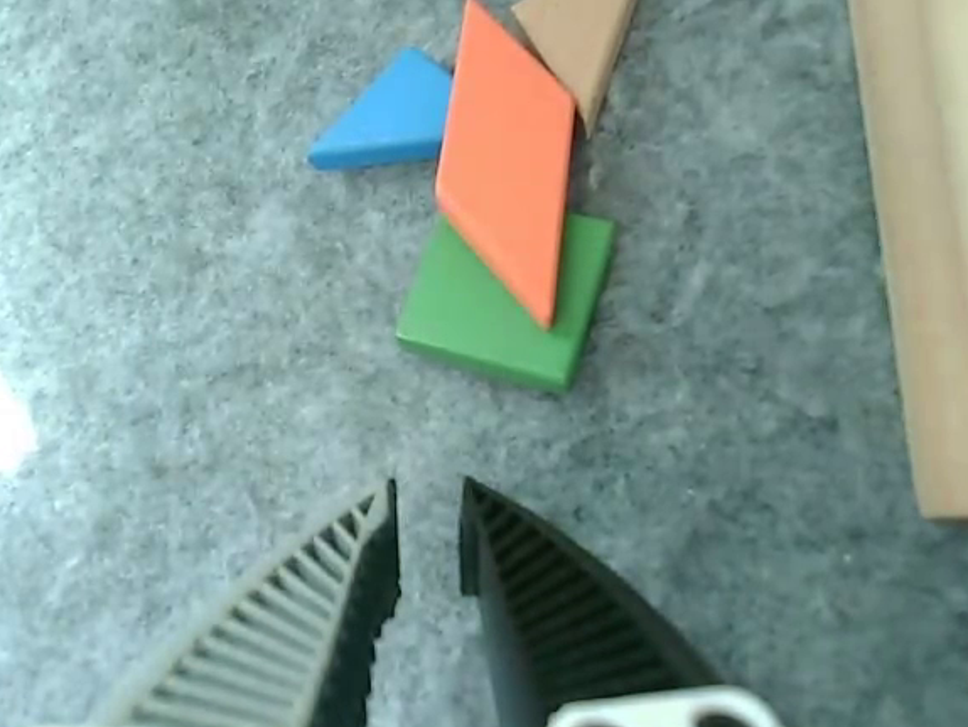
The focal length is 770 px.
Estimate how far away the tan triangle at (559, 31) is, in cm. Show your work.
Actual size ~ 2.3 cm
Edges: (513, 15), (620, 52)
Apparent size = sqrt((620 - 513)**2 + (52 - 15)**2) = 113 px
Depth = focal length * actual size / apparent size = 770 * 2.3 / 113 = 15.7 cm
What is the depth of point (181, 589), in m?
0.150
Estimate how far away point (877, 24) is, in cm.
14.6
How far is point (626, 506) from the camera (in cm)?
14.0
